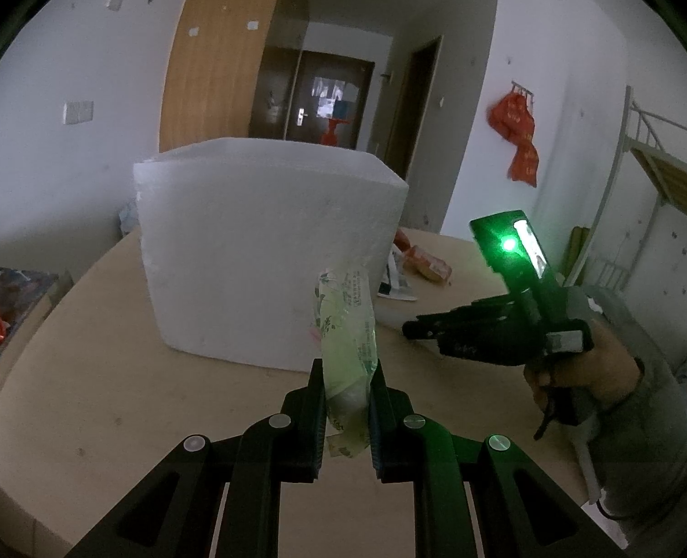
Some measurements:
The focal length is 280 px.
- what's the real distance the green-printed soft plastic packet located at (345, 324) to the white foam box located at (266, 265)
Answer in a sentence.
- I get 0.078 meters.
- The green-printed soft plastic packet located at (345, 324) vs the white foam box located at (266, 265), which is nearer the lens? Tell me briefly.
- Should be the green-printed soft plastic packet.
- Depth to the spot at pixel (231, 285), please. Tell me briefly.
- Around 0.177 meters.
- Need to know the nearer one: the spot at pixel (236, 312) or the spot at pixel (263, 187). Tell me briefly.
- The spot at pixel (263, 187).
